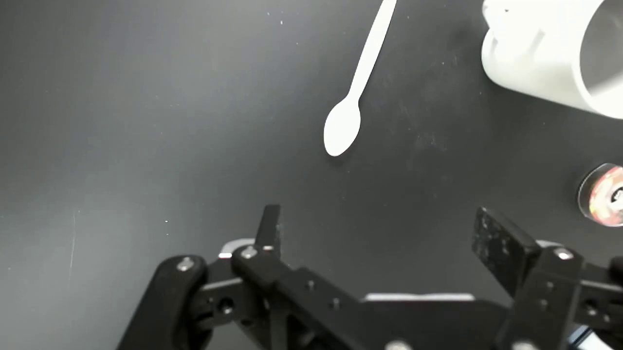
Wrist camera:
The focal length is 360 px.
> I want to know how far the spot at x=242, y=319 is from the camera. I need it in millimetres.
116 mm.
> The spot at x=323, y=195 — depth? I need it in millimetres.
368 mm.
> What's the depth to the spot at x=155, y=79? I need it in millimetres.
325 mm.
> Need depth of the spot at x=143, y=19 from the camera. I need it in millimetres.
309 mm.
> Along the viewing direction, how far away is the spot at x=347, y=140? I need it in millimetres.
340 mm.
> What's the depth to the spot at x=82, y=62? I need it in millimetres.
318 mm.
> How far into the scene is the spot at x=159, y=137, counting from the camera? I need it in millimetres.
342 mm.
